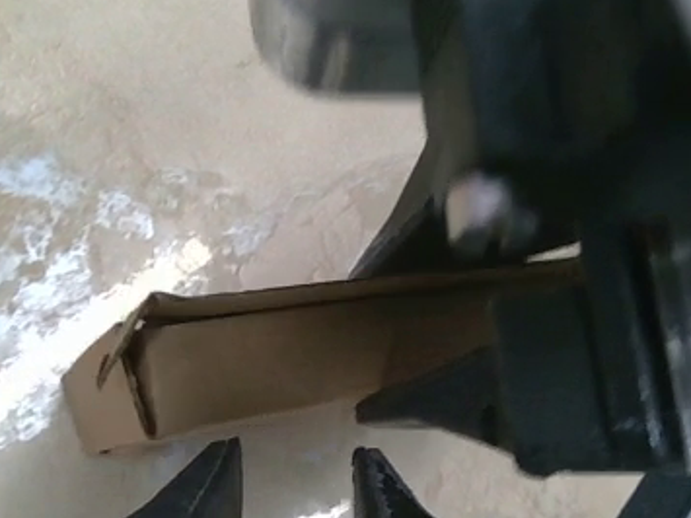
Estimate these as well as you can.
Given the spot at pixel (148, 409) and the spot at pixel (446, 330), return the one closer to the camera.
Options: the spot at pixel (446, 330) | the spot at pixel (148, 409)
the spot at pixel (148, 409)
how far apart the spot at pixel (148, 409) and the spot at pixel (522, 443)
Options: 0.204 meters | 0.089 meters | 0.309 meters | 0.135 meters
0.089 meters
The spot at pixel (553, 337) is how far from the camera?
Options: 0.054 meters | 0.097 meters | 0.030 meters | 0.175 meters
0.097 meters
